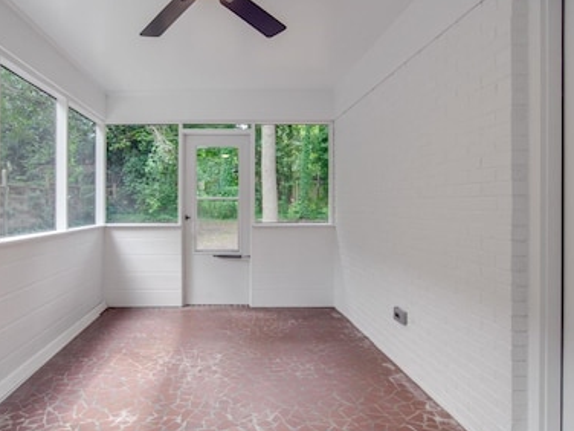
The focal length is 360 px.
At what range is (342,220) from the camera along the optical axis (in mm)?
4339

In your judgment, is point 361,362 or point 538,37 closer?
point 538,37

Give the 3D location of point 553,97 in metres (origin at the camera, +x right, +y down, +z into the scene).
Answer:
(1.13, -0.52, 1.81)

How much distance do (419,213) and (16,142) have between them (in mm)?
2959

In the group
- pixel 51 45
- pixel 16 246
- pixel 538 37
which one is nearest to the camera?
pixel 538 37

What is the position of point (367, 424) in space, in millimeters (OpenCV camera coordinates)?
(411, 1173, 2195)

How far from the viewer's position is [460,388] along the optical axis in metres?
2.28

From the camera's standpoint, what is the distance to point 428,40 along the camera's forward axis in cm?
251

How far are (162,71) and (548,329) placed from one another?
3.59m

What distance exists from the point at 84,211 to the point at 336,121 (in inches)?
122

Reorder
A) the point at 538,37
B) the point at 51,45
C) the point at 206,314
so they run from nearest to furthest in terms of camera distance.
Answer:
the point at 538,37
the point at 51,45
the point at 206,314

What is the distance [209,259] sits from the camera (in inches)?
178

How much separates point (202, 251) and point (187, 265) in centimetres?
26

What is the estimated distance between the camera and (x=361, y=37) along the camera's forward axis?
3.13 metres

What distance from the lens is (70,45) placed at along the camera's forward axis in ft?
9.34

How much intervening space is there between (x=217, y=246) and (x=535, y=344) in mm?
3348

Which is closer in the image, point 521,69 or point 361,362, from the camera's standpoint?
point 521,69

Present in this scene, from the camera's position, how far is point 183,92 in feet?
13.9

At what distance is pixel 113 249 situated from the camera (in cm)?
416

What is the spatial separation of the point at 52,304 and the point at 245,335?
1.74 metres

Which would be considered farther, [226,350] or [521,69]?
[226,350]

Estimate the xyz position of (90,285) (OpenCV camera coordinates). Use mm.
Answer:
(-2195, 765, 3708)

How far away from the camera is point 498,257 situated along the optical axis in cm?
197
